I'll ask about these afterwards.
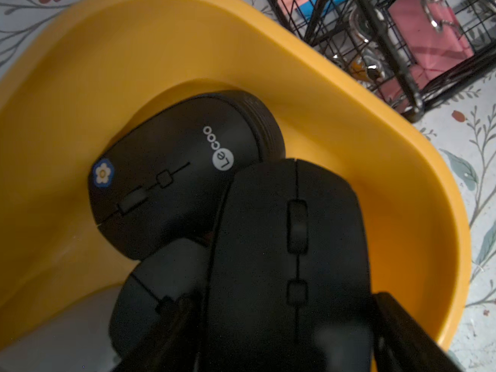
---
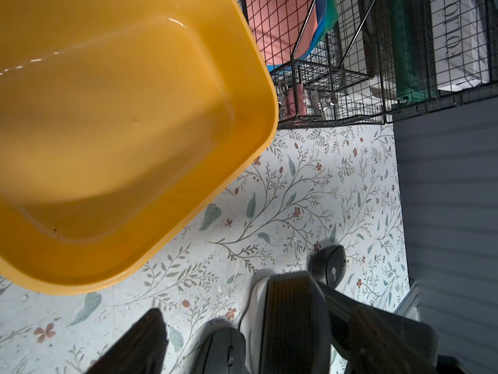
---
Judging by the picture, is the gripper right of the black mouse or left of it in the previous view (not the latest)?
Right.
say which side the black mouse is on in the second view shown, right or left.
Right.
